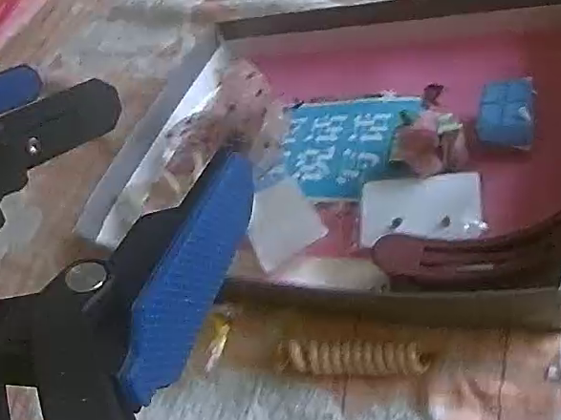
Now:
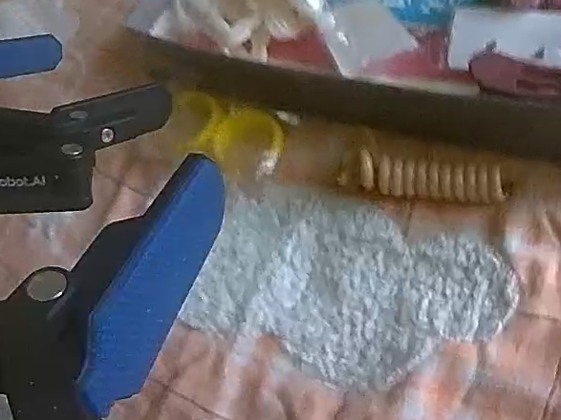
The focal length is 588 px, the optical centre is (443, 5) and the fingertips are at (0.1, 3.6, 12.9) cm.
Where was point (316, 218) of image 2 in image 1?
[266, 397]
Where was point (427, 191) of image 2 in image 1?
[354, 370]
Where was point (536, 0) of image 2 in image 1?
[438, 166]
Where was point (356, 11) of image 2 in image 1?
[272, 200]
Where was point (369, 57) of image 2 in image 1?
[287, 251]
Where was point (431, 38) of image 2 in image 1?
[344, 216]
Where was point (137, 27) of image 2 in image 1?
[86, 232]
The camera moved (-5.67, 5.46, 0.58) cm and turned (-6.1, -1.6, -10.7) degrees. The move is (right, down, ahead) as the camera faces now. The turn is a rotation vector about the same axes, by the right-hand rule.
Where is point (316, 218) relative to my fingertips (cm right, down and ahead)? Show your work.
In image 1: (266, 397)
Lens distortion: too large to triangulate
Depth by eye ≈ 25.2 cm
Right of the camera ≈ -5.8 cm
Down from the camera ≈ 9.7 cm
From the fingertips = (right, down, depth) − fingertips = (-5.8, 9.7, 25.2) − (0.1, 3.6, 12.9) = (-5.9, 6.1, 12.3) cm
Would the fingertips close on that exact spot? no
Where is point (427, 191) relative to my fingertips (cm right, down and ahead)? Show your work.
In image 1: (354, 370)
Lens distortion: too large to triangulate
Depth by eye ≈ 24.8 cm
Right of the camera ≈ -0.7 cm
Down from the camera ≈ 8.1 cm
From the fingertips = (right, down, depth) − fingertips = (-0.7, 8.1, 24.8) − (0.1, 3.6, 12.9) = (-0.8, 4.5, 11.9) cm
Would the fingertips close on that exact spot? no
